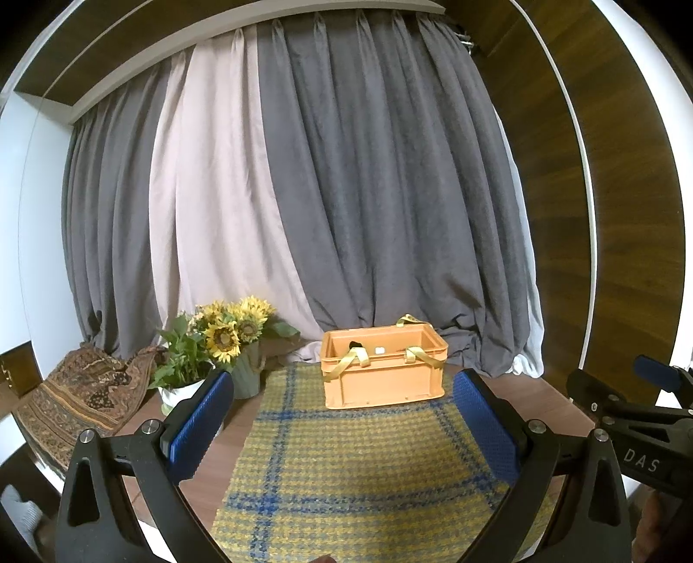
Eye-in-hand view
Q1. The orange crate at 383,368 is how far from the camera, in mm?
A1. Looks like 571 millimetres.

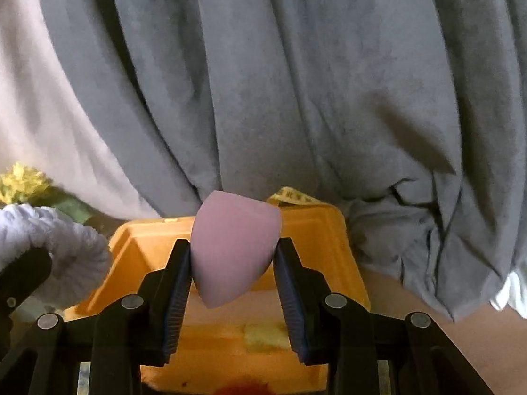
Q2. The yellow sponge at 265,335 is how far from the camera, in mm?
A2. Looks like 189 millimetres.

